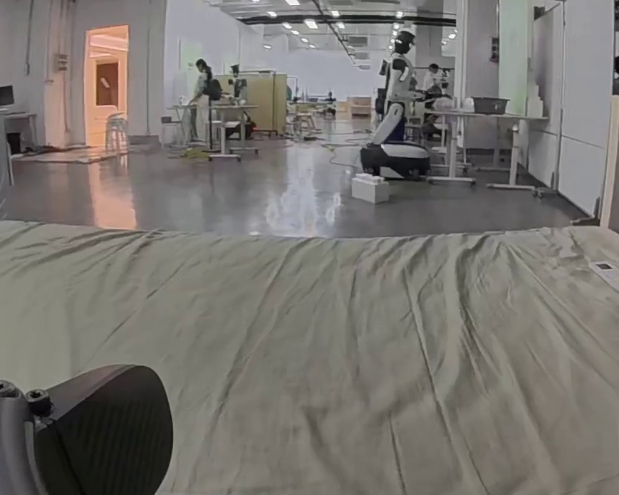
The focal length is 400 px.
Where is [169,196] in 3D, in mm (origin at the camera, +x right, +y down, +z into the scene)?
(-1331, -430, 3692)

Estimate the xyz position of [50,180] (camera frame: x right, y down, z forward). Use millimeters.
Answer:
(-3297, -664, 4463)

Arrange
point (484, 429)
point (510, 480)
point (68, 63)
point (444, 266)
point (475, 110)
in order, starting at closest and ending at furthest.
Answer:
point (510, 480) → point (484, 429) → point (444, 266) → point (475, 110) → point (68, 63)

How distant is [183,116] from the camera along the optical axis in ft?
20.693

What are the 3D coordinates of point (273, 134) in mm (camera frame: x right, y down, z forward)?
(-679, -1988, 7096)

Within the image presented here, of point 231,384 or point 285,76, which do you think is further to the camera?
point 285,76

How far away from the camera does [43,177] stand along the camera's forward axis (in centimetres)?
459.9

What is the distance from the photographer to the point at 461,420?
0.412 meters

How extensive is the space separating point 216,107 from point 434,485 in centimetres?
626.1

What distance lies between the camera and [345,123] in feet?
22.271

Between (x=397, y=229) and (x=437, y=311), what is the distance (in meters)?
1.975

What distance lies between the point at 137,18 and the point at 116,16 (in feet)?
1.548

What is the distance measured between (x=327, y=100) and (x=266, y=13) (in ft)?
7.200

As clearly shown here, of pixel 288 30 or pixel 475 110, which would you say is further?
pixel 288 30

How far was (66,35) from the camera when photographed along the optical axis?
6153mm

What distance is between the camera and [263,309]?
690mm

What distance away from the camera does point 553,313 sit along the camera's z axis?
58.4 centimetres

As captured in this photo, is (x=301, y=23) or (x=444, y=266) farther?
(x=301, y=23)

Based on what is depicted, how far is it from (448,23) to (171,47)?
4.947 metres

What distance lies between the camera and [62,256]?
893 millimetres

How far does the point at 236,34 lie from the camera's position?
7157 mm

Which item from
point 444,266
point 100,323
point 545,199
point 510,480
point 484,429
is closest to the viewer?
point 510,480

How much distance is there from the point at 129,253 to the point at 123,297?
227 millimetres
